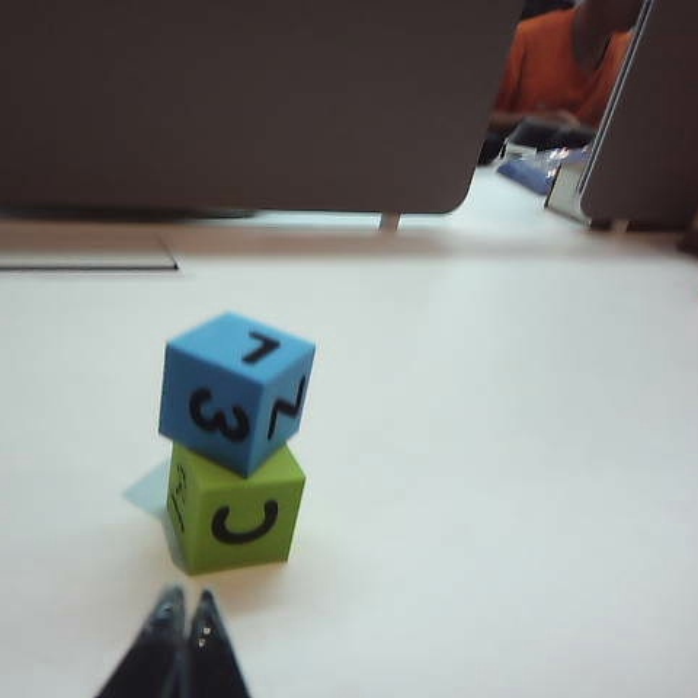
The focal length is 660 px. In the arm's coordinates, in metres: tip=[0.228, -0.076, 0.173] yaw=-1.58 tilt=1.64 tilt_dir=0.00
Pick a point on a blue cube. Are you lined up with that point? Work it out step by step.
Blue cube: pixel (236, 390)
Where the gripper would land if lowered vertically: below the image
Offset right in the image ≈ 0.004 m
Offset up in the image ≈ 0.172 m
Image right, in the arm's axes = (cos(yaw), sin(yaw)) = (cos(-1.58), sin(-1.58)) = (-0.009, -1.000)
Image up, in the arm's axes = (-sin(yaw), cos(yaw)) = (1.000, -0.009)
Move = offset right × image right + offset up × image up = 0.004 × (-0.009, -1.000) + 0.172 × (1.000, -0.009) = (0.172, -0.006) m
Target = tip + move = (0.228, -0.076) + (0.172, -0.006) = (0.400, -0.082) m
Distance to move = √(0.172² + (-0.006)²) = 0.172 m
Lined up (within 0.02 m)? 0.172 ≥ 0.02, so no
